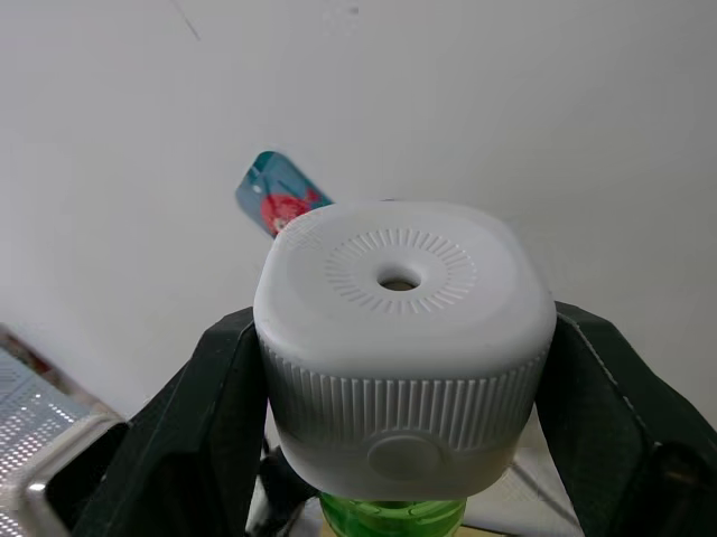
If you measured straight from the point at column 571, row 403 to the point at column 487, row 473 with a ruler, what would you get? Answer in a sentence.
The point at column 571, row 403 and the point at column 487, row 473 sit about 2.2 centimetres from each other.
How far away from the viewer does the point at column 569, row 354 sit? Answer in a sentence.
The point at column 569, row 354 sits 7.8 centimetres from the camera.
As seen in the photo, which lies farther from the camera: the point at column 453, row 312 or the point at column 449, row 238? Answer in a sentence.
As for the point at column 453, row 312 and the point at column 449, row 238, the farther away is the point at column 449, row 238.
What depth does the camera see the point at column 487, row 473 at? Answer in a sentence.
The distance from the camera to the point at column 487, row 473 is 8.4 centimetres.
